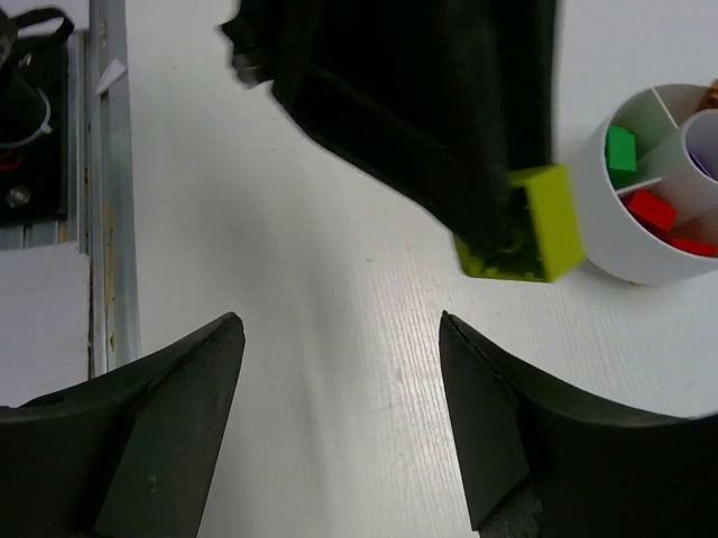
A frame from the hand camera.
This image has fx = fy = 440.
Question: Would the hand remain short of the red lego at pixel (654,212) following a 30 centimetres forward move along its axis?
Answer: No.

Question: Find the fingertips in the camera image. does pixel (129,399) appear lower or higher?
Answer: Lower.

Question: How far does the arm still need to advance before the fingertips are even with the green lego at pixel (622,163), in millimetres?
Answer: ~189 millimetres.

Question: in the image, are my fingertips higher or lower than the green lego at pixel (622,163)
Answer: Lower.

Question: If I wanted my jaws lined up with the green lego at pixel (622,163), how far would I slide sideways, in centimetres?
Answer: Right: 20.0 centimetres.

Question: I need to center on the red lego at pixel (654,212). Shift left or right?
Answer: Right.

